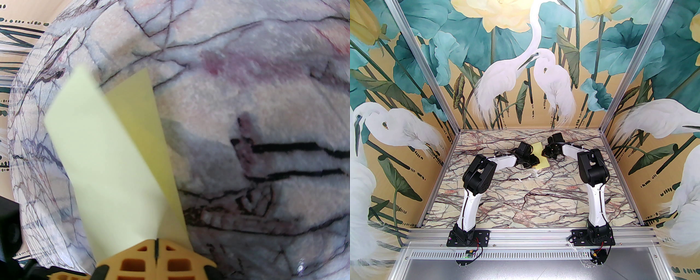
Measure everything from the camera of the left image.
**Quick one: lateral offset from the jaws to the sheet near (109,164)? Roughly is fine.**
left by 3 cm

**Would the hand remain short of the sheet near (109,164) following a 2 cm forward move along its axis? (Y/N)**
Y

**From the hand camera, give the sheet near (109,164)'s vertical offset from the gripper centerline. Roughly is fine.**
up by 2 cm

